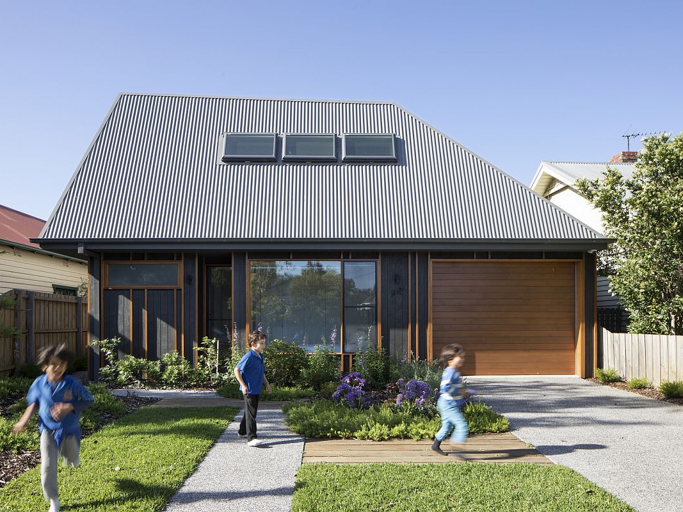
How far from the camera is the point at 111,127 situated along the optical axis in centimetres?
1475

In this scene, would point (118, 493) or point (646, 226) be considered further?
point (646, 226)

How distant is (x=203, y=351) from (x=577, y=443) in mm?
7914

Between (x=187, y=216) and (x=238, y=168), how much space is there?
1934mm

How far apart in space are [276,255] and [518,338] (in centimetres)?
555

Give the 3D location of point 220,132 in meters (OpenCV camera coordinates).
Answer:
(-2.98, -3.04, 14.70)

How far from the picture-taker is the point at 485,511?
14.9ft

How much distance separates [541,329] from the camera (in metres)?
13.0

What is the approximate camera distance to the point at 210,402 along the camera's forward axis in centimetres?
982

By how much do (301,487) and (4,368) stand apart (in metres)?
9.24

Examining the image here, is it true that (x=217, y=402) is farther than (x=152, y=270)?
No

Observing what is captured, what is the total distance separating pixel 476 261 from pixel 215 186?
602 centimetres

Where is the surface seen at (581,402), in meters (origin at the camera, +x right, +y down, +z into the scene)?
(4.00, 2.44, 9.90)

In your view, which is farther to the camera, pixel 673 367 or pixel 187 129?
pixel 187 129

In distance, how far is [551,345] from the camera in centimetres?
1295

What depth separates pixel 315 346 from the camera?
1250 centimetres

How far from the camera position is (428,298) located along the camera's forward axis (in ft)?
41.3

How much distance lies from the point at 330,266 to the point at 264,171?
2.94 m

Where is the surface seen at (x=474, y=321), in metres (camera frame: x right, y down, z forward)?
(2.90, 1.43, 12.94)

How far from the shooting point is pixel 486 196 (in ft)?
44.3

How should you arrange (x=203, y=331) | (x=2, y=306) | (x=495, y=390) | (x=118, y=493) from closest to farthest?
(x=118, y=493)
(x=2, y=306)
(x=495, y=390)
(x=203, y=331)

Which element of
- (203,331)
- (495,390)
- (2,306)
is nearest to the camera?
(2,306)

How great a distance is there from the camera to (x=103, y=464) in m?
5.75
